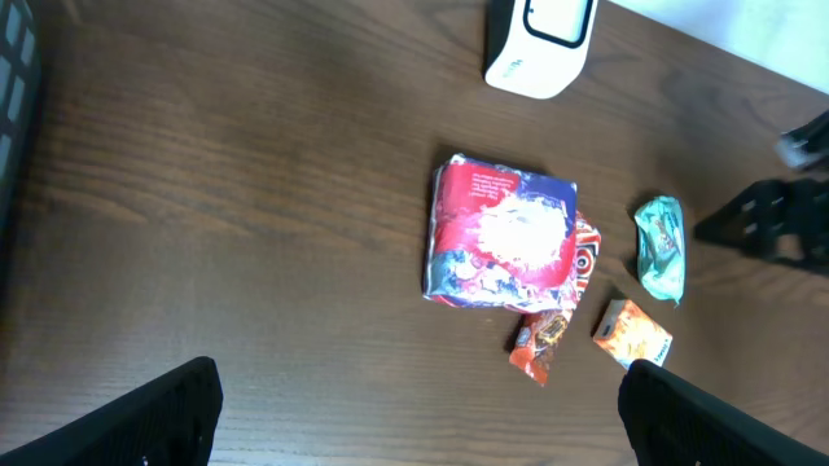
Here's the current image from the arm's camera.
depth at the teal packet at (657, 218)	463 millimetres
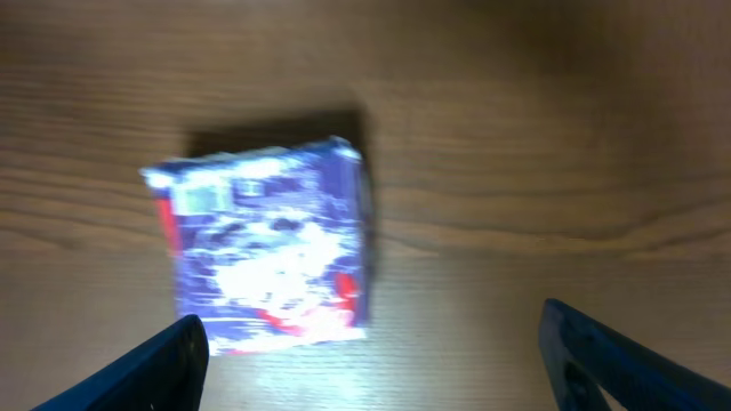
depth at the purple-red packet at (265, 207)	216 millimetres
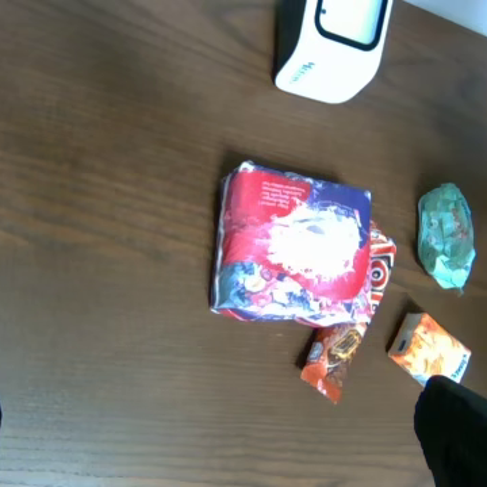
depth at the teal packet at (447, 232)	442 millimetres
